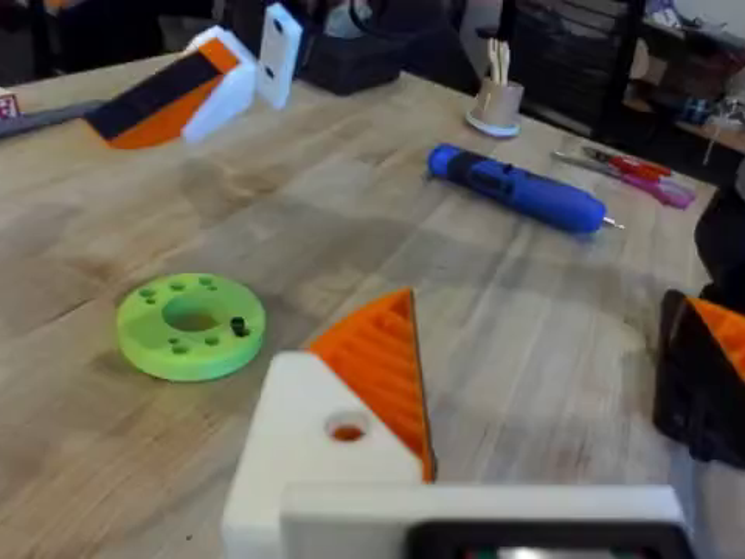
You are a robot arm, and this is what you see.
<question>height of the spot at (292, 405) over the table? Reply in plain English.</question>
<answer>It's 203 mm up.</answer>
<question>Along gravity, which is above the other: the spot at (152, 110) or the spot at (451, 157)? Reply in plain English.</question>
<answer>The spot at (152, 110) is higher.</answer>
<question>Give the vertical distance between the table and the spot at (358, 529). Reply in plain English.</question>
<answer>Its height is 211 mm.</answer>
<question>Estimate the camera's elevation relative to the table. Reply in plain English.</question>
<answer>It's 275 mm up.</answer>
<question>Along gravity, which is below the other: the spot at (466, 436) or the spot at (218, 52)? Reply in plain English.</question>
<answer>The spot at (466, 436) is lower.</answer>
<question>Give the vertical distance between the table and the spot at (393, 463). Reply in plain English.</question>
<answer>Its height is 209 mm.</answer>
